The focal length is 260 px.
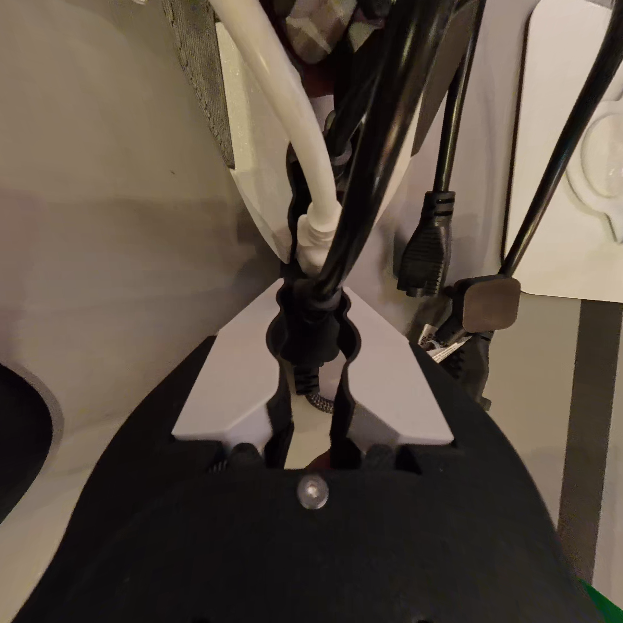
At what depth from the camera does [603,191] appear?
20.8cm

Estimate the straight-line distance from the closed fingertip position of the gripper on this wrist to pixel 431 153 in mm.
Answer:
138

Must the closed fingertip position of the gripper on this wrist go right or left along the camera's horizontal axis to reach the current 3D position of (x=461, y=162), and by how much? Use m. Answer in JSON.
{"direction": "right", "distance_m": 0.112}

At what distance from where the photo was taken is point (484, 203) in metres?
0.201

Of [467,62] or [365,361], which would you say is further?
[467,62]

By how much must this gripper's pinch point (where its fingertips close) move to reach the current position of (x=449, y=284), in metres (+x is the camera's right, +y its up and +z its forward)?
(0.105, 0.006, 0.048)

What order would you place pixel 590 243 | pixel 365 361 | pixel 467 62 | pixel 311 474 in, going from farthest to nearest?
pixel 590 243
pixel 467 62
pixel 365 361
pixel 311 474

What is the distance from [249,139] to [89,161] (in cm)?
12.2

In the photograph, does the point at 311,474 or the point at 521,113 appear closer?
the point at 311,474

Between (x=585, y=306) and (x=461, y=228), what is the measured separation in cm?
13.5

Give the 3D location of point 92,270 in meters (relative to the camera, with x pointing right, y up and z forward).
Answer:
(-0.132, 0.025, 0.157)

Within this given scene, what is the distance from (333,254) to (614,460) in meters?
0.349

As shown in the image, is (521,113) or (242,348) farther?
(521,113)

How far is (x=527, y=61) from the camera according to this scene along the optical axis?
0.643 feet

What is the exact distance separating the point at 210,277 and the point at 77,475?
5.76 inches

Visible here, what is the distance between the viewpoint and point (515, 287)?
163mm

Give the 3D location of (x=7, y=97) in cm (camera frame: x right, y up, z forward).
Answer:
(-16.8, 11.8, 14.5)

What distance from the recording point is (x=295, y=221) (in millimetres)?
126

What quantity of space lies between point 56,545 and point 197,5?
0.277m

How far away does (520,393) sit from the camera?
0.712 ft

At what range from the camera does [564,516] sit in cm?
23.2

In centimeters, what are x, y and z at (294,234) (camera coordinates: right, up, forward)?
(-0.9, 3.8, 13.0)

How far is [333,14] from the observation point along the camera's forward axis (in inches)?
3.65

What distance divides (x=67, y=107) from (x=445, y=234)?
0.233m

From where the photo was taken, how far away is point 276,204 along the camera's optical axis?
0.117 m

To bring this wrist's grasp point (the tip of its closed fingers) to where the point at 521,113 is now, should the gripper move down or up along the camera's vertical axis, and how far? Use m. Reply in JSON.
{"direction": "up", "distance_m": 0.135}

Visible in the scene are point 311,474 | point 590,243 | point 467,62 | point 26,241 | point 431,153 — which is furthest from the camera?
point 590,243
